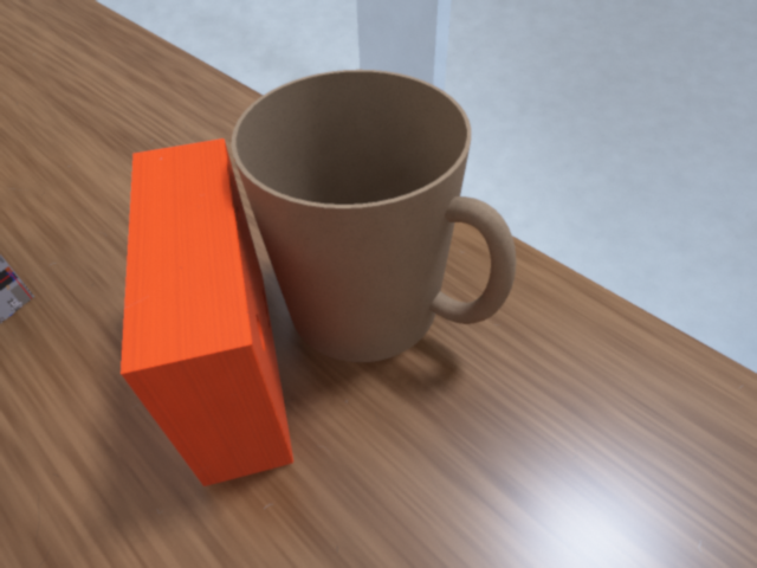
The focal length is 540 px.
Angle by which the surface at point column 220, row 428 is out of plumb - 0°
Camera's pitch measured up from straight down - 41°
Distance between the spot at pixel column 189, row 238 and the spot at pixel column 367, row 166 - 0.111 m
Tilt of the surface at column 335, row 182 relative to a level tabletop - 86°
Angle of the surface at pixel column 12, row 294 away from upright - 0°
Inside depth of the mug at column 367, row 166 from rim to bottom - 0.102 m
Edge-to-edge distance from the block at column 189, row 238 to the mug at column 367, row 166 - 0.005 m
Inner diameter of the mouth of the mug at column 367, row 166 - 0.090 m
